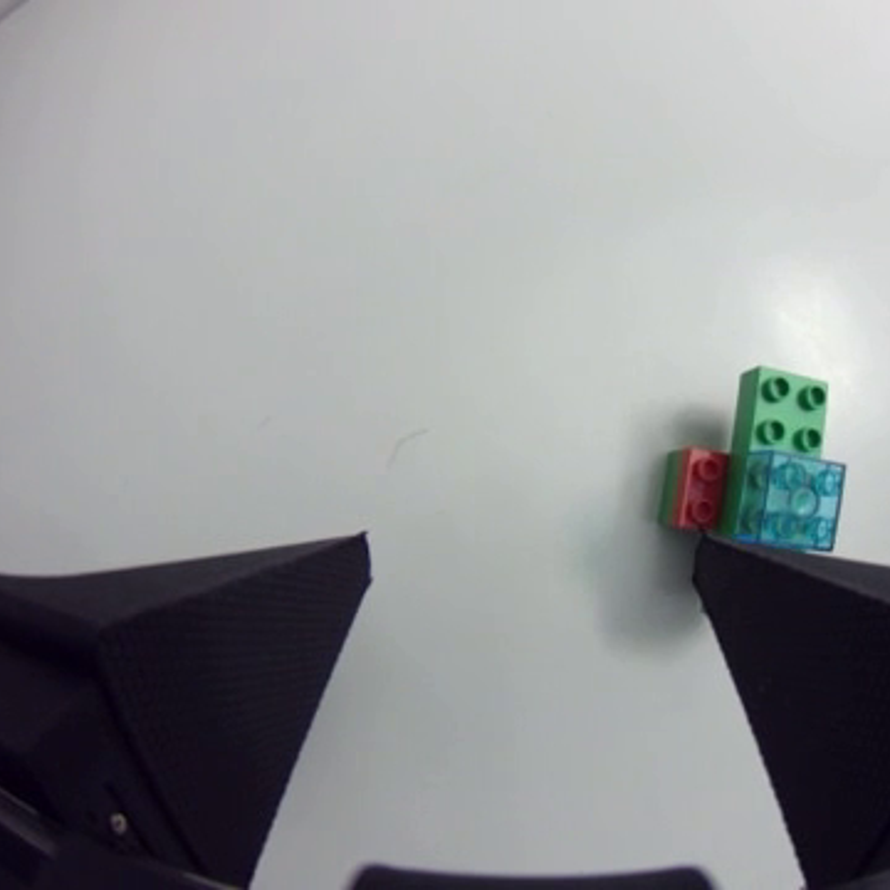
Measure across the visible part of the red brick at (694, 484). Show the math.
Physical span ≈ 3.2 cm
Endpoints: (687, 529), (700, 448)
Span in pixels = √((700 - 687)² + (529 - 448)²) = 82 px
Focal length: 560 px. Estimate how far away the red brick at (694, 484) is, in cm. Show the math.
Distance from the camera = focal length × physical span / span in pixels = 560 × 3.2 / 82 = 21.9 cm
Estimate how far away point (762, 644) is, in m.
0.092
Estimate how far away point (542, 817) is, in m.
0.208
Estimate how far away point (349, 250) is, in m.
0.244
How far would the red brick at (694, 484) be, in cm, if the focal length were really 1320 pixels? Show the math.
Distance from the camera = focal length × physical span / span in pixels = 1320 × 3.2 / 82 = 51.5 cm
